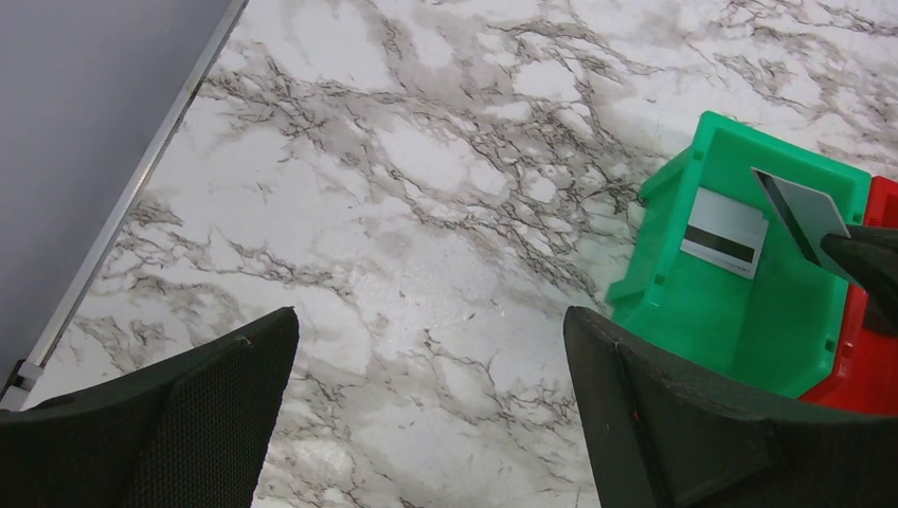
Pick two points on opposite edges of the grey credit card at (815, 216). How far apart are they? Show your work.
Actual size ≈ 3.1 cm
Edges: (790, 233), (836, 204)
Apparent size = sqrt((836 - 790)^2 + (233 - 204)^2) = 54 px
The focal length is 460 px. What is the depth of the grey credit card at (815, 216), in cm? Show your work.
Distance from the camera = focal length * actual size / apparent size = 460 * 3.1 / 54 = 26.4 cm
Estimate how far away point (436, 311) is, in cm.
34.9
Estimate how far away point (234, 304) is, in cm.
34.2
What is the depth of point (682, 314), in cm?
35.6
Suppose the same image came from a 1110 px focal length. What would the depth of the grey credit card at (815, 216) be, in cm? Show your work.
Distance from the camera = focal length * actual size / apparent size = 1110 * 3.1 / 54 = 63.7 cm
